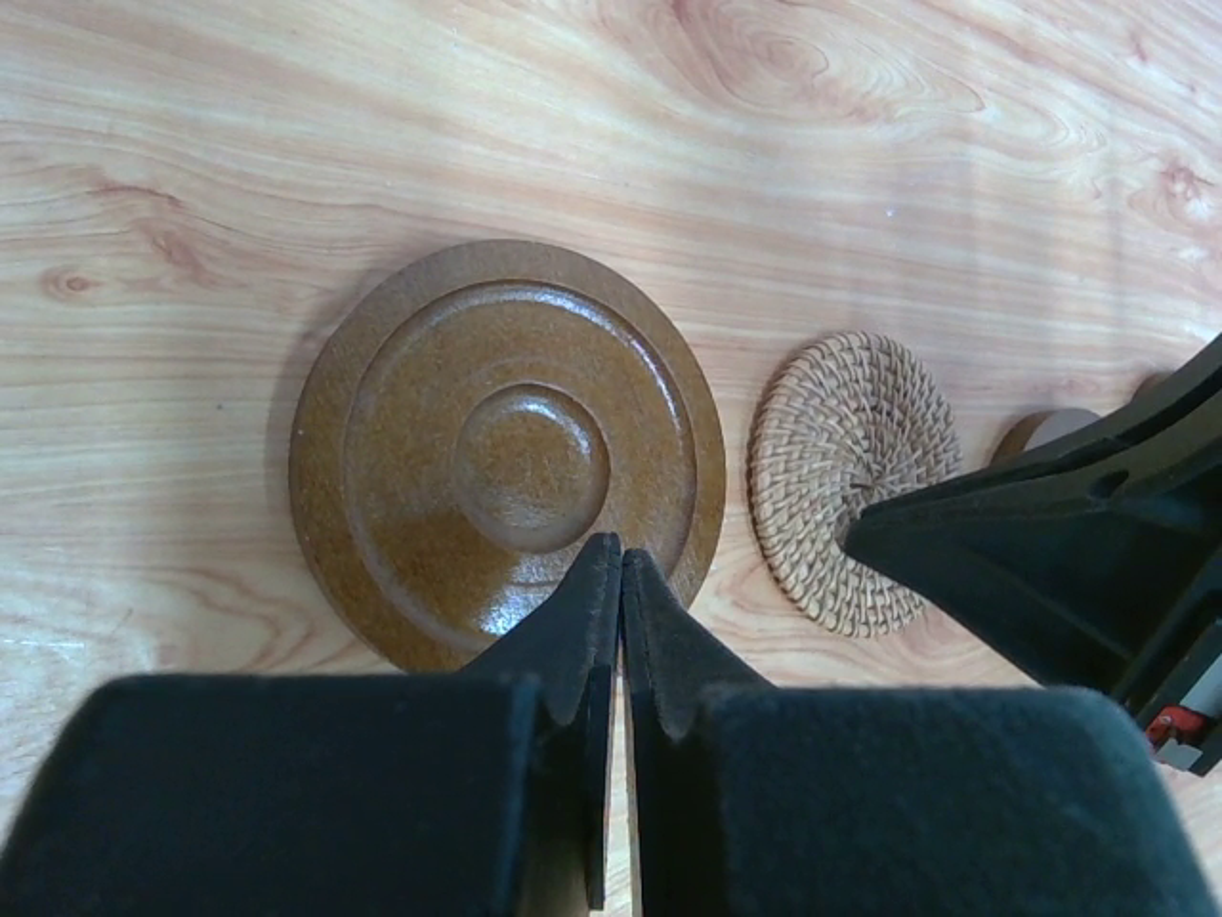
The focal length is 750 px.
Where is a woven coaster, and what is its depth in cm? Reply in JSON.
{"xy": [854, 425], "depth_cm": 24.0}
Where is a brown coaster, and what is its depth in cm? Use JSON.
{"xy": [506, 405], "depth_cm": 17.8}
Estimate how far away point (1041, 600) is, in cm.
19.0
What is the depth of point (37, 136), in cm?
13.9
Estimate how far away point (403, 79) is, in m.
0.176
